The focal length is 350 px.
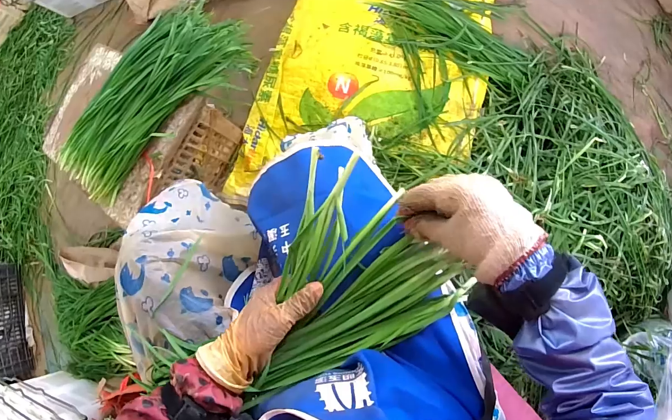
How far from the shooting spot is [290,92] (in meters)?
0.852

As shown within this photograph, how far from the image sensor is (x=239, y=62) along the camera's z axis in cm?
65.9

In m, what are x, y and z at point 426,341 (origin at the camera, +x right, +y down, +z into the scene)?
(0.102, 0.143, 0.355)

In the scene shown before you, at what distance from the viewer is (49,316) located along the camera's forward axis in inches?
34.79

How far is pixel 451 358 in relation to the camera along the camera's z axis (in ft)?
1.147

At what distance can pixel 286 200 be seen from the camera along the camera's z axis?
41.2cm

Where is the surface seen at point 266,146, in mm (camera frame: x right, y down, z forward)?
(-168, -159, 835)

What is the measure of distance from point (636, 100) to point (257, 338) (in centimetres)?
129.0

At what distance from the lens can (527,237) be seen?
26.8cm

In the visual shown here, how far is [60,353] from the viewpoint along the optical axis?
2.869 ft

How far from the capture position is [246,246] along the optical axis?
0.519m

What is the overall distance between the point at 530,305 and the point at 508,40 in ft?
2.810

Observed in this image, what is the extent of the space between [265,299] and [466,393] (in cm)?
23.6

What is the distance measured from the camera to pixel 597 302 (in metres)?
0.240

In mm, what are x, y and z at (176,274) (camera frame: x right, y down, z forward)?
(-200, 78, 397)

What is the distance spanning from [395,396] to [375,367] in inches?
1.33

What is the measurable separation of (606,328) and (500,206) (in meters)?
0.152
